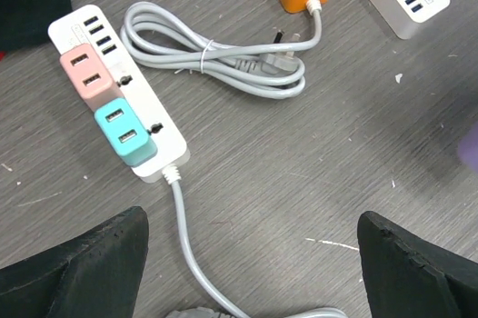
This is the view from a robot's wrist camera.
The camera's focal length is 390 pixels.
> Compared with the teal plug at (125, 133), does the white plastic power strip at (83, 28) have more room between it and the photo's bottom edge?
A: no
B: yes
B
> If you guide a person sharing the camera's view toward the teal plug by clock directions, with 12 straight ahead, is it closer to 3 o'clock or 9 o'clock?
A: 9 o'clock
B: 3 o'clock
A
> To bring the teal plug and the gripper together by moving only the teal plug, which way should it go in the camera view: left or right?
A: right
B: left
A
